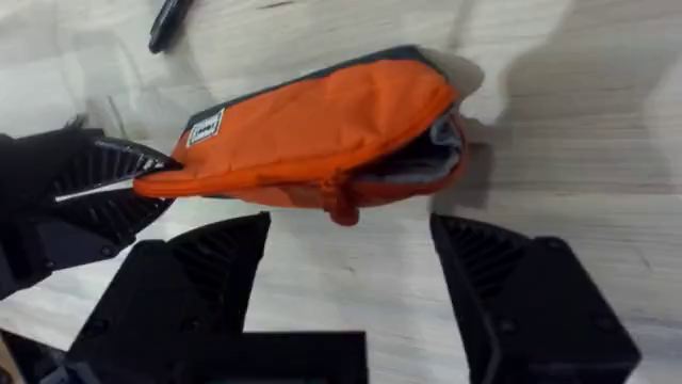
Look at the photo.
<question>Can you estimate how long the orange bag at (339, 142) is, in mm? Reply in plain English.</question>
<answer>The physical length of the orange bag at (339, 142) comes to roughly 152 mm.</answer>
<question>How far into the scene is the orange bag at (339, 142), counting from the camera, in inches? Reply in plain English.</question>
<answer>From the lens, the orange bag at (339, 142) is about 7.6 in away.</answer>
